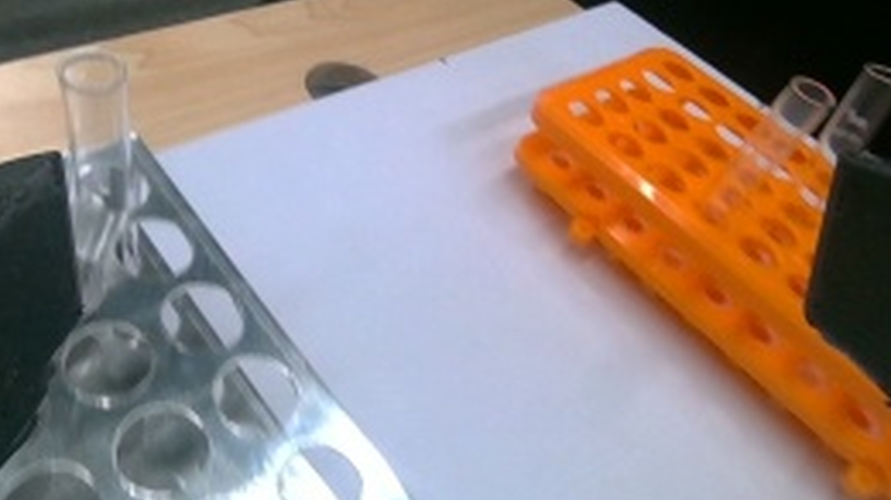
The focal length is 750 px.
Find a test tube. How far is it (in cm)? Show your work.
Pixel: (879, 87)
Endpoints: (831, 159), (889, 70)
Size in pixels = sqrt((889 - 831)^2 + (159 - 70)^2) = 106 px
True size ≈ 4.1 cm
Distance from the camera = focal length * true size / size in pixels = 750 * 4.1 / 106 = 29.0 cm
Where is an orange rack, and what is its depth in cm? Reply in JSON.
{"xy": [704, 217], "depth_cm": 30.0}
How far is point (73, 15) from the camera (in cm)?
149.9
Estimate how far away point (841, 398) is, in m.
0.285
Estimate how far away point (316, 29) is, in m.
0.449
